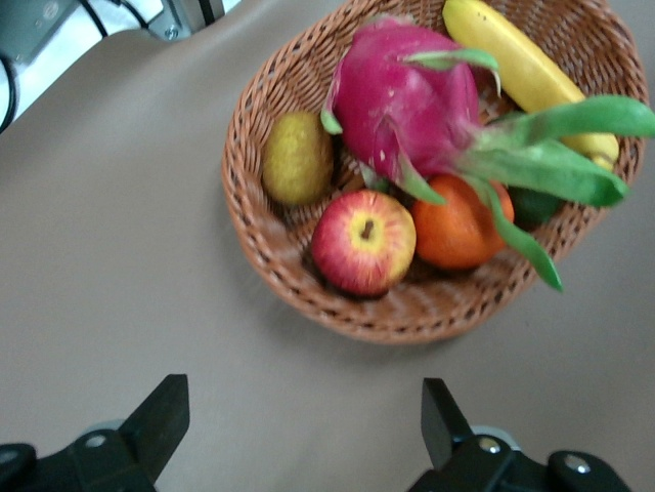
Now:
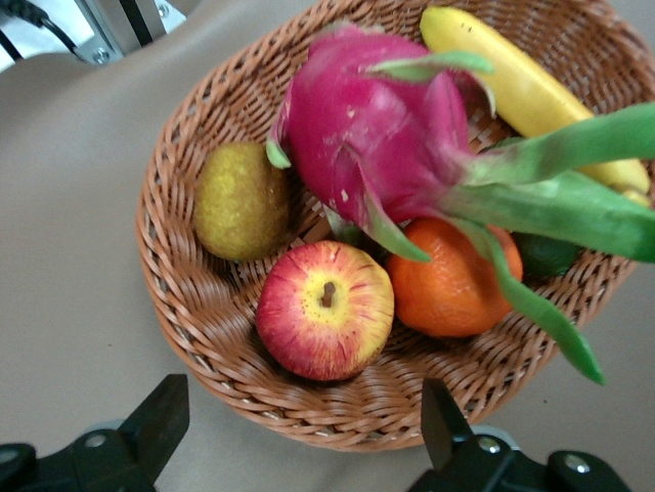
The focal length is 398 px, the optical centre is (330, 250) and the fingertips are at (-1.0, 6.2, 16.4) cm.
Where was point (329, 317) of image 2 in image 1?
[369, 246]
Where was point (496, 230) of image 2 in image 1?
[495, 183]
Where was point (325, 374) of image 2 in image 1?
[365, 287]
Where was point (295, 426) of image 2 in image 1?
[340, 324]
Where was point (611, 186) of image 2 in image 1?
[586, 153]
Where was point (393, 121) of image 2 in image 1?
[422, 100]
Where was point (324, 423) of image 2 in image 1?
[362, 322]
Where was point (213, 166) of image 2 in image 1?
[280, 130]
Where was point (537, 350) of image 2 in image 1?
[521, 277]
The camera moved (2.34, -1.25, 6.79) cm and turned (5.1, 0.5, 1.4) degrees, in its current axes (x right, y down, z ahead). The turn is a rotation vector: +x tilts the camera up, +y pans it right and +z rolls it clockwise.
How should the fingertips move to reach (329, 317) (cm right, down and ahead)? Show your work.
Match in image 1: (369, 246)
Lens distortion: small
With the camera's turn undone = (369, 246) rotated by (-5.1, -0.5, -1.4) degrees = (366, 281)
Parallax in x = 366 - 329 = 37 px
Pixels from centre = 366 - 330 = 36 px
Depth = (focal length * move right - pixels from centre * move ahead) / parallax = (398 * 2.34 - 36 * 6.79) / 37 = (931.32 - 244.44) / 37 = 686.88 / 37 = 18.6 cm
Right of the camera = (x - centre x) * depth / focal length = (329 - 330) * 18.6 / 398 = 0.0 cm
Down from the camera = (y - centre y) * depth / focal length = (317 - 250) * 18.6 / 398 = 3.1 cm
From the fingertips = (right, down, depth) - fingertips = (0.0, 3.1, 18.6) - (-1.0, 6.2, 16.4) = (1.0, -3.1, 2.2) cm
Would closing now pinch that exact spot? no
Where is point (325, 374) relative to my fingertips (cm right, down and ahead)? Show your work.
Match in image 1: (365, 287)
Lens distortion: small
With the camera's turn undone = (365, 287) rotated by (-5.1, -0.5, -1.4) degrees = (363, 322)
Parallax in y = 322 - 374 = -52 px
Pixels from centre = 322 - 250 = 72 px
Depth = (focal length * move down - pixels from centre * move ahead) / parallax = (398 * (-1.25) - 72 * 6.79) / (-52) = (-497.5 - 488.88) / (-52) = -986.38 / (-52) = 19.0 cm
Right of the camera = (x - centre x) * depth / focal length = (325 - 330) * 19.0 / 398 = -0.2 cm
Down from the camera = (y - centre y) * depth / focal length = (374 - 250) * 19.0 / 398 = 5.9 cm
From the fingertips = (right, down, depth) - fingertips = (-0.2, 5.9, 19.0) - (-1.0, 6.2, 16.4) = (0.8, -0.3, 2.6) cm
Would closing now pinch that exact spot? no
